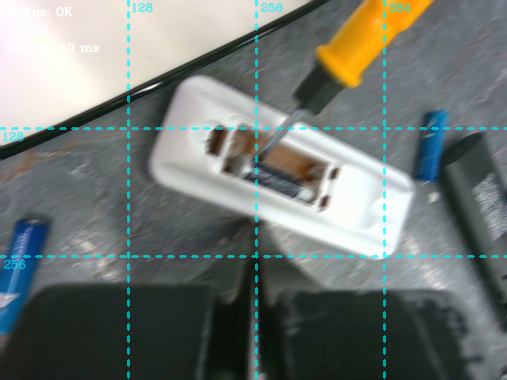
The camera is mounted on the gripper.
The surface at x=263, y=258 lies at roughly 9.9 centimeters from the camera.
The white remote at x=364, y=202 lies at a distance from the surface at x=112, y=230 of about 11.5 centimeters.
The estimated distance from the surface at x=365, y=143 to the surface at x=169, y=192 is 10.9 centimeters.
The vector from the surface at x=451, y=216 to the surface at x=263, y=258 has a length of 15.9 centimeters.
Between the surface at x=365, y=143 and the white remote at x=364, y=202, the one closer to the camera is the white remote at x=364, y=202.
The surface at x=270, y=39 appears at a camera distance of 15.1 centimeters.
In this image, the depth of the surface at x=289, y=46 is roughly 15.5 centimeters.
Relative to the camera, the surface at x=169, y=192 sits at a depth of 13.9 centimeters.
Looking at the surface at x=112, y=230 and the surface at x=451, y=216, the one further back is the surface at x=451, y=216.
